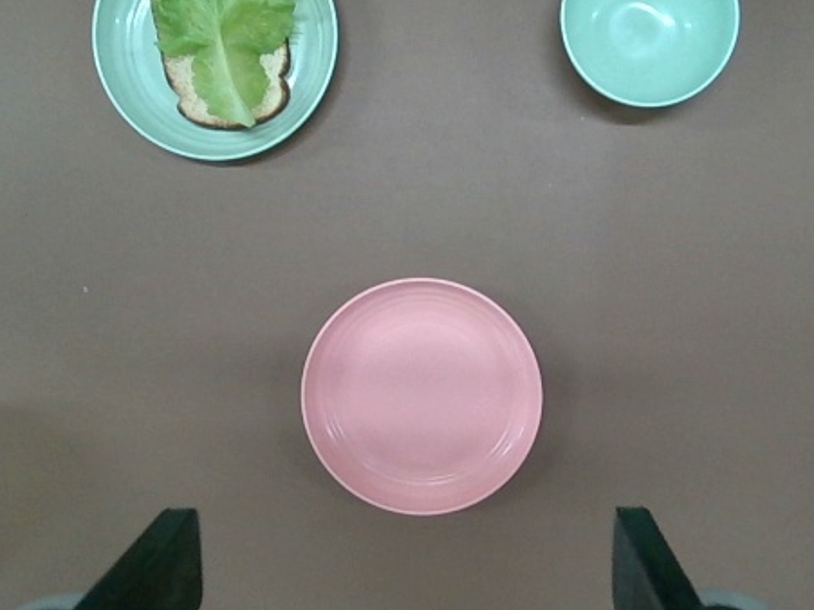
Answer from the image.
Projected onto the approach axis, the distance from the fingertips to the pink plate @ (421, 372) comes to 42.4 centimeters.
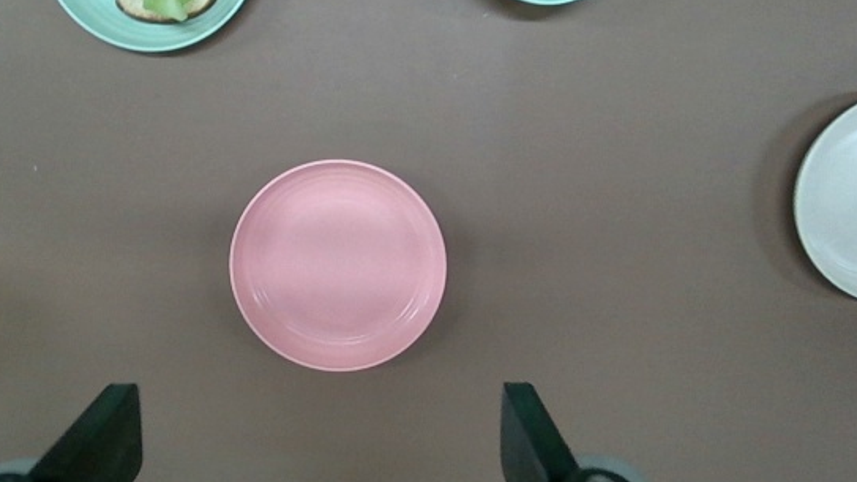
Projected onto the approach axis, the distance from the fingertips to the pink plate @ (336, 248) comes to 41.0 centimeters.
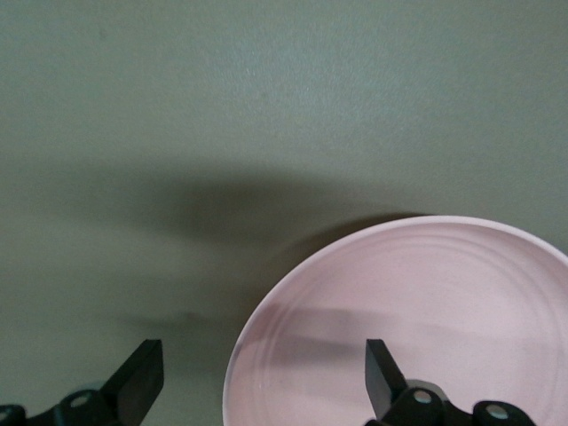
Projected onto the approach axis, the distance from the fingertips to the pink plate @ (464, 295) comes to 1.2 centimeters.
